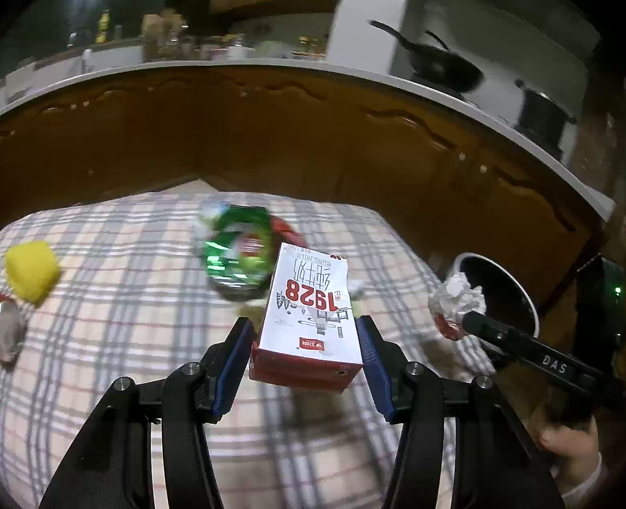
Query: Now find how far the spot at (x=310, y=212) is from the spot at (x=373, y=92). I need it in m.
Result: approx. 0.515 metres
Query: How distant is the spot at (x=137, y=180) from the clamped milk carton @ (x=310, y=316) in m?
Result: approx. 1.393 metres
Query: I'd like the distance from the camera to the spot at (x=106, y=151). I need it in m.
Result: approx. 0.802 metres
